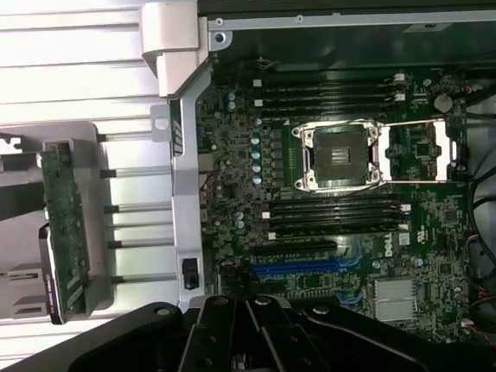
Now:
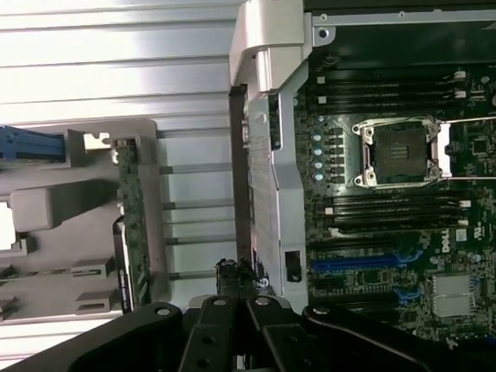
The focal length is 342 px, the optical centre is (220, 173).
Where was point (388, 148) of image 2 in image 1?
[328, 152]
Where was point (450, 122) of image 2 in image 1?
[390, 125]
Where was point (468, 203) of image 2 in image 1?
[408, 207]
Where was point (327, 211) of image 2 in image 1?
[264, 215]
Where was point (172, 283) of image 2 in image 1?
[114, 287]
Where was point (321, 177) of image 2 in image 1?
[259, 181]
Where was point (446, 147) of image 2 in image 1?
[387, 150]
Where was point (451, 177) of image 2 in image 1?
[392, 180]
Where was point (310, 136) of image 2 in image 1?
[249, 140]
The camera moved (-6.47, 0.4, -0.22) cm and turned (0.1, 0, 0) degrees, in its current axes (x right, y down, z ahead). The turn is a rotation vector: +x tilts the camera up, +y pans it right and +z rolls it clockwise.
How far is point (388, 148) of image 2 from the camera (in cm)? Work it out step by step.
Match in image 1: (328, 152)
Lens distortion: small
With the camera's turn undone = (328, 152) rotated by (-0.1, 0, 0) degrees = (328, 153)
Shift in x = 328 − 388 = -60 px
Pixels from centre = 328 − 220 = 108 px
Depth = (focal length × move right − pixels from centre × move ahead) / shift = (342 × (-6.47) − 108 × (-0.22)) / (-60) = (-2212.74 − (-23.76)) / (-60) = -2188.98 / (-60) = 36.5 cm
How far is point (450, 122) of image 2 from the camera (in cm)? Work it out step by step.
Match in image 1: (390, 125)
Lens distortion: small
With the camera's turn undone = (390, 125) rotated by (-0.1, 0, 0) degrees = (390, 126)
Shift in x = 390 − 450 = -60 px
Pixels from centre = 390 − 220 = 170 px
Depth = (focal length × move right − pixels from centre × move ahead) / shift = (342 × (-6.47) − 170 × (-0.22)) / (-60) = (-2212.74 − (-37.4)) / (-60) = -2175.34 / (-60) = 36.3 cm
